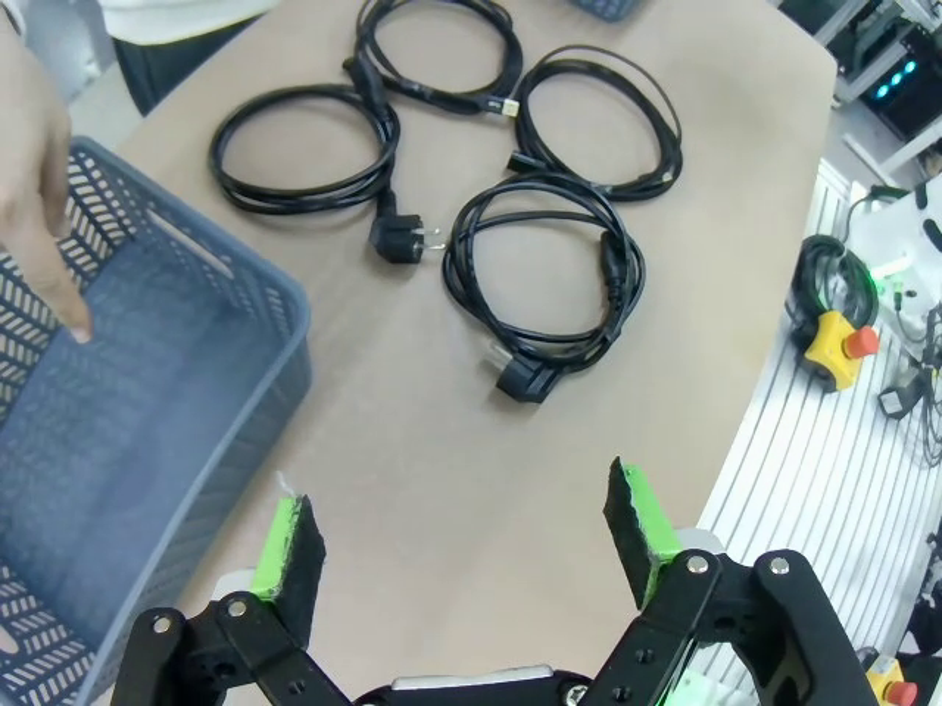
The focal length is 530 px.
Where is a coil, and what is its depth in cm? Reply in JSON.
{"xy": [548, 284], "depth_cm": 41.8}
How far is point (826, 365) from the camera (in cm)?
57.9
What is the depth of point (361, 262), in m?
0.40
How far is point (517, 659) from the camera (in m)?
0.34
